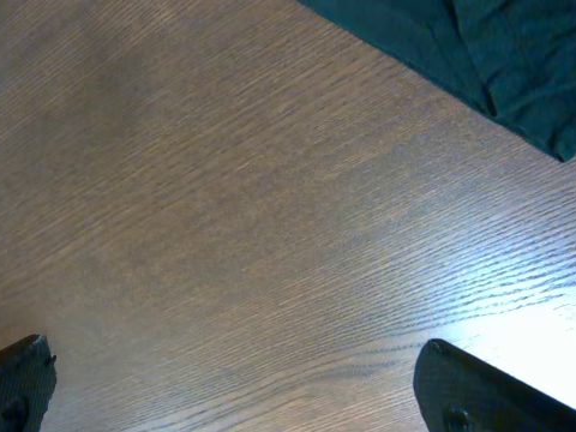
Does the dark garment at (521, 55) lie on the left-hand or right-hand side of the gripper?
Answer: Right
Compute the up-down displacement of the dark garment from the gripper's pointing axis in the end effector's frame.
Answer: Up: 6.2 cm
What advance is still needed to bring the fingertips level with the dark garment?
Answer: 17.1 cm
